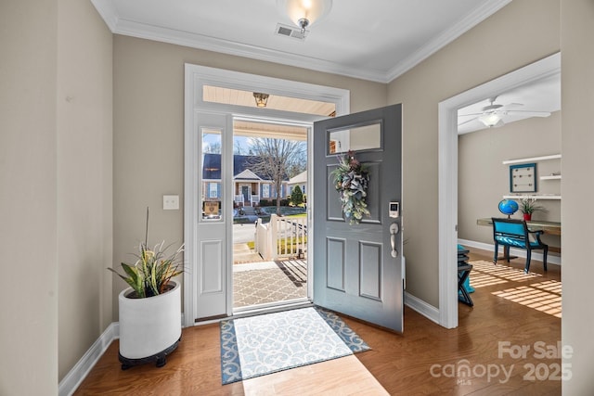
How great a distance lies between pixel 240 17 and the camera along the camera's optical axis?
2.14 m

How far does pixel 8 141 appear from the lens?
71 centimetres

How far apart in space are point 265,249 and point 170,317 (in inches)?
122

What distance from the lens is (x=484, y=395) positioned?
1578 mm

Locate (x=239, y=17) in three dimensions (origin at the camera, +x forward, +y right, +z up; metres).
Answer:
(2.14, -0.50, 1.59)

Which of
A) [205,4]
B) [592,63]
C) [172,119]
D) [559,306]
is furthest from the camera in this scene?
[559,306]

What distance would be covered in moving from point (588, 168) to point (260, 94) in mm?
2546

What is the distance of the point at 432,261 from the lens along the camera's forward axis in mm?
2570

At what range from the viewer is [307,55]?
8.89 ft

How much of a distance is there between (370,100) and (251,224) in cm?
412

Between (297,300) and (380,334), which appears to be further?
(297,300)

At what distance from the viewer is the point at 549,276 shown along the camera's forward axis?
397cm

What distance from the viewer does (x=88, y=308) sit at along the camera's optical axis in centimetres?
184

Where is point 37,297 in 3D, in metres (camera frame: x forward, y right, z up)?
(0.78, -0.83, -0.32)

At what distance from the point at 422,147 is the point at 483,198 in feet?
14.8

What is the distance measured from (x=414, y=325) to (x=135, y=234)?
9.33ft

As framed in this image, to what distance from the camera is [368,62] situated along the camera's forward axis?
9.46 ft

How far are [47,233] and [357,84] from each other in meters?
3.15

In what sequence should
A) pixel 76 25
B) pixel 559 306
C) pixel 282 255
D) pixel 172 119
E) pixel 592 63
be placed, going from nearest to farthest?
pixel 592 63, pixel 76 25, pixel 172 119, pixel 559 306, pixel 282 255

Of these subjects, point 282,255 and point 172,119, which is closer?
point 172,119

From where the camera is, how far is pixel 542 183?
4.81 metres

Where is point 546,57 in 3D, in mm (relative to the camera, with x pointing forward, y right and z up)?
(1667, 1701, 957)

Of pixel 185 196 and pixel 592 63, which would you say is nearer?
pixel 592 63
